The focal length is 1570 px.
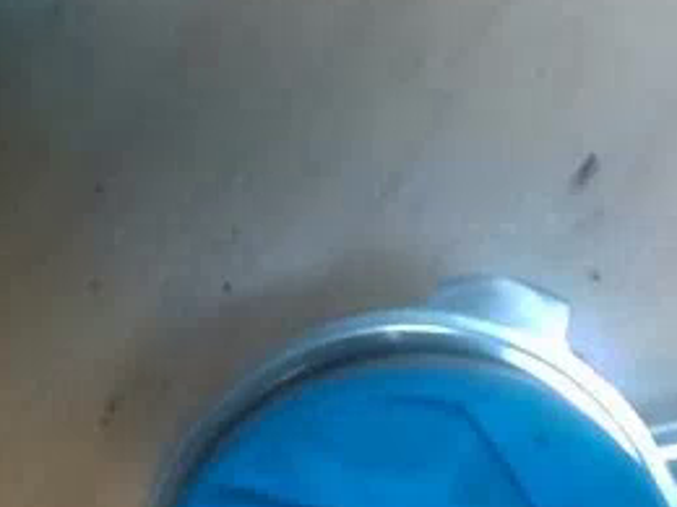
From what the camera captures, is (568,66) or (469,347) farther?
(568,66)

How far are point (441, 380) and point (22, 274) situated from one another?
0.256 feet

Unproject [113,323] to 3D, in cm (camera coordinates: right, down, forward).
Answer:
(-2.8, 0.9, 19.9)

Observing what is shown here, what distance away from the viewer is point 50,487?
0.647 feet

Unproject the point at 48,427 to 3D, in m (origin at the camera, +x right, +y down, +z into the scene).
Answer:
(-0.036, 0.022, 0.197)

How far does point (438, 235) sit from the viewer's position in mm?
203

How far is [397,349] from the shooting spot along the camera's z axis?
0.150 m

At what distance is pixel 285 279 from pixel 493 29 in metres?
0.041

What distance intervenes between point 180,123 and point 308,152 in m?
0.016

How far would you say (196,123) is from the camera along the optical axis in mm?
201

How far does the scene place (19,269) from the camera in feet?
0.649

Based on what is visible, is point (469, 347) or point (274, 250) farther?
point (274, 250)

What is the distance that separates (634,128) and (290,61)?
4.5 centimetres

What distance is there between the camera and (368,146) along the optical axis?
0.203 metres

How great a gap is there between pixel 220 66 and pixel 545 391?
80 millimetres

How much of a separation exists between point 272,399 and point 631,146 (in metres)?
0.083

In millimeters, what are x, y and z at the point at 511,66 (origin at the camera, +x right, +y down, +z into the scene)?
(22, -24, 205)

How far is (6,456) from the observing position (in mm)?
197

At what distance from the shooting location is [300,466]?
13.2 cm

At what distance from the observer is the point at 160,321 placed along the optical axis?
0.654 ft
